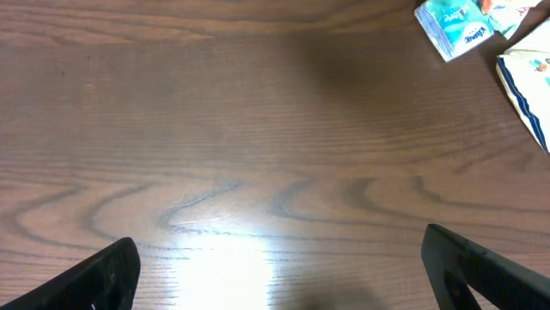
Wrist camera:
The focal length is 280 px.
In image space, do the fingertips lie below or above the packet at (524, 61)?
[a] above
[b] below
b

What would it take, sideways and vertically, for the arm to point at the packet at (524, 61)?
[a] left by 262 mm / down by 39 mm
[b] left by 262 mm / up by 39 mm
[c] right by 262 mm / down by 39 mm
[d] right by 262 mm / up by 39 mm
d

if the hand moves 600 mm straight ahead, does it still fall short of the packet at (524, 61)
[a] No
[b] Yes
a

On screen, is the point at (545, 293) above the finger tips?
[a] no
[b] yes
a

